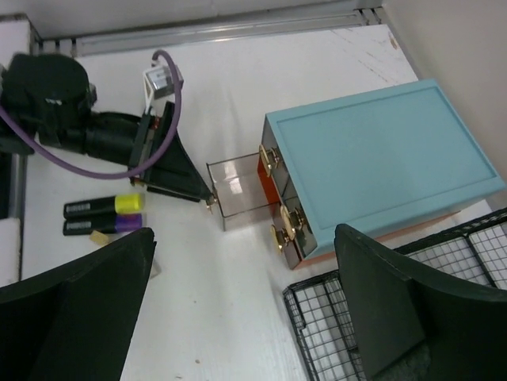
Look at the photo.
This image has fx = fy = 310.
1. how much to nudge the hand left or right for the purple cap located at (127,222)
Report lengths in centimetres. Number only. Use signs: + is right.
-16.9
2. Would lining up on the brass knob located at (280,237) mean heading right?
Yes
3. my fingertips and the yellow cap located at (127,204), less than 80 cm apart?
Yes
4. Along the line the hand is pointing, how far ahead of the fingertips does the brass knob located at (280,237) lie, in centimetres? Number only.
13.3
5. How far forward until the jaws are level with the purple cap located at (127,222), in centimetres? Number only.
16.5
